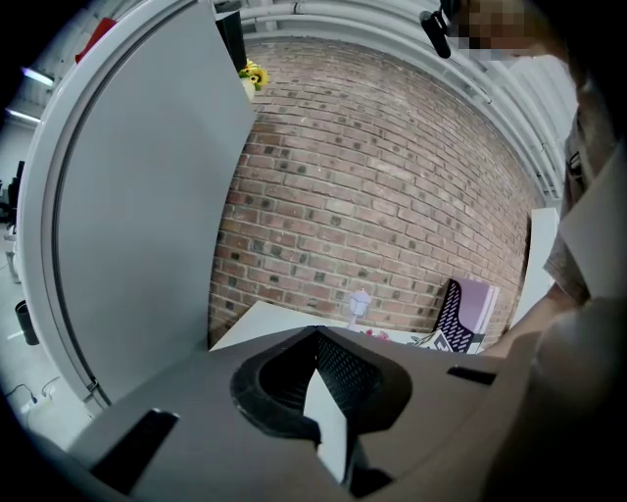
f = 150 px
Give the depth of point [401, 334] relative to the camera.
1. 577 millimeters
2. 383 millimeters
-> 1. 577 millimeters
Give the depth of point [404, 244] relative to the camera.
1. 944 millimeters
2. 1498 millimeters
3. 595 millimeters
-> 3. 595 millimeters
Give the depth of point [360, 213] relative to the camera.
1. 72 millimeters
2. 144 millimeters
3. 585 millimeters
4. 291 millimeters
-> 3. 585 millimeters
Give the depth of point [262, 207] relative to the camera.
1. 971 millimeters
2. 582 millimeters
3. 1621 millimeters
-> 2. 582 millimeters
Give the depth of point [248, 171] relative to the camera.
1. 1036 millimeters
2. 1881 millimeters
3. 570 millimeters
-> 3. 570 millimeters
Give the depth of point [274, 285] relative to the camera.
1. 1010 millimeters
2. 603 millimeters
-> 2. 603 millimeters
